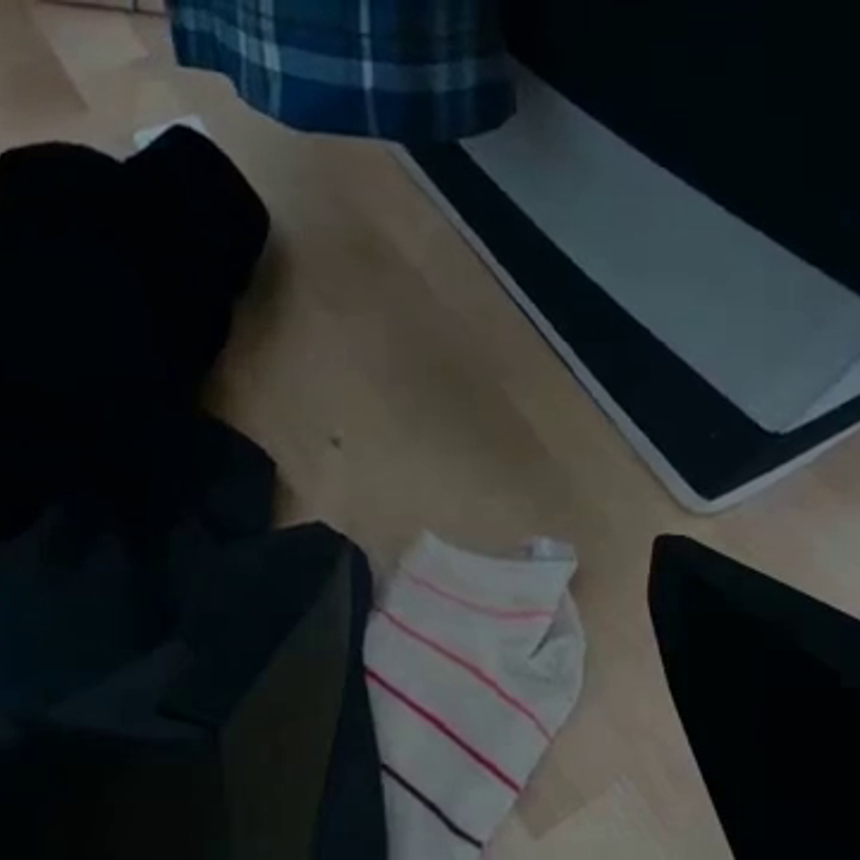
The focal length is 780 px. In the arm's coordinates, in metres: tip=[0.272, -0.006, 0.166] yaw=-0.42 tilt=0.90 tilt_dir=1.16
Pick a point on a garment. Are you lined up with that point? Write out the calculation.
Garment: at (476, 636)
Where the gripper would land if lowered straight down: (462, 753)
Gap right in the picture ≈ 0.005 m
Gap up in the picture ≈ 0.037 m
Picture right, in the arm's axes = (cos(yaw), sin(yaw)) = (cos(-0.42), sin(-0.42)) = (0.913, -0.408)
Picture up, in the arm's axes = (-sin(yaw), cos(yaw)) = (0.408, 0.913)
Move = gap right × picture right + gap up × picture up = 0.005 × (0.913, -0.408) + 0.037 × (0.408, 0.913) = (0.020, 0.032) m
Goal = tip + move = (0.272, -0.006) + (0.020, 0.032) = (0.292, 0.026) m
Distance to move = √(0.020² + 0.032²) = 0.038 m
Lined up (within 0.02 m)? 0.038 ≥ 0.02, so no
